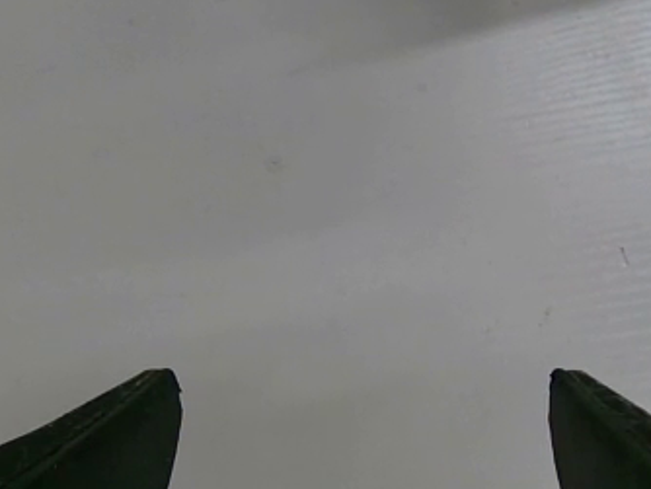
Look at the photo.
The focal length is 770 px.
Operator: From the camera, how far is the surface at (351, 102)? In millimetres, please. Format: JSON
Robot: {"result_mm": 287}
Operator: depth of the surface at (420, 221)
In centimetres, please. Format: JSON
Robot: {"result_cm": 28.3}
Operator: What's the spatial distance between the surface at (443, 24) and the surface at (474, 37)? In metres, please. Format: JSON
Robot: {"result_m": 0.012}
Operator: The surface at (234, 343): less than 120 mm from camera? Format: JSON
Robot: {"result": false}
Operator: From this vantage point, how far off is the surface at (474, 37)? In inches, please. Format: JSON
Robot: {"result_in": 10.9}
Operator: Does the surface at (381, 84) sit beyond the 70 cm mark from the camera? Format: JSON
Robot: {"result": false}
